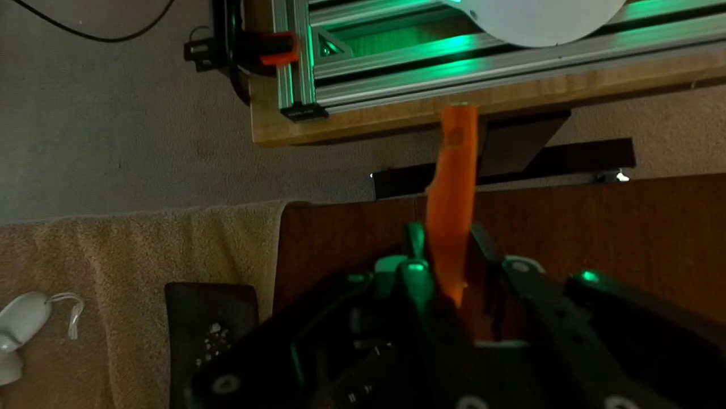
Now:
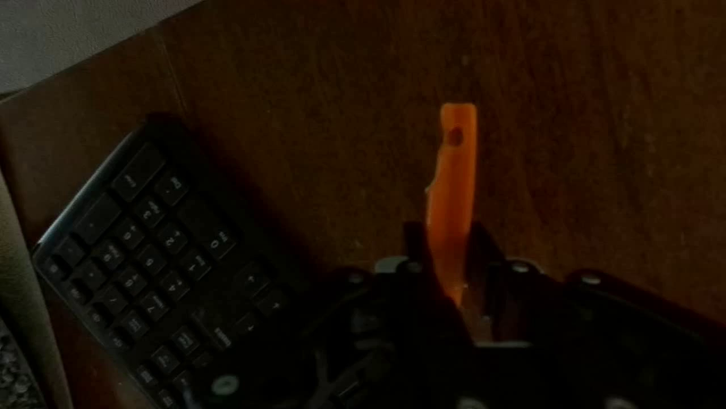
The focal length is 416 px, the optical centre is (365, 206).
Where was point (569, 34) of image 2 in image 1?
[639, 261]
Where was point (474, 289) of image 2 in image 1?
on the gripper
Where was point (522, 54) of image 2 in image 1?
[615, 264]
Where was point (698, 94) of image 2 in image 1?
[698, 303]
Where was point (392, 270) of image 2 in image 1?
on the gripper
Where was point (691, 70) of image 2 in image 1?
[695, 292]
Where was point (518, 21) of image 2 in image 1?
[615, 249]
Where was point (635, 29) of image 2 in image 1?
[670, 267]
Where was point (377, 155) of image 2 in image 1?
hidden
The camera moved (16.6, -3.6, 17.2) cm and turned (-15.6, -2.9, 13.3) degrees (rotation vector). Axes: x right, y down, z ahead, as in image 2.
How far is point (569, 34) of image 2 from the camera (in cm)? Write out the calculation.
Same point in image 1: (639, 261)
Lens distortion: small
With the camera's turn undone = (639, 261) rotated by (15.6, 2.9, -13.3) degrees = (669, 77)
Disparity in x = 669 - 569 = 100 px
Pixels from centre = 669 - 365 = 304 px
Depth = (focal length * move right - pixels from centre * move ahead) / disparity = (416 * 16.6 - 304 * 17.2) / 100 = (6905.6 - 5228.8) / 100 = 1676.8 / 100 = 16.8 cm
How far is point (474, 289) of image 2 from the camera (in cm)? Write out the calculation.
Same point in image 1: it moves with the camera, so can't triangulate
Depth by eye ≈ 15.4 cm
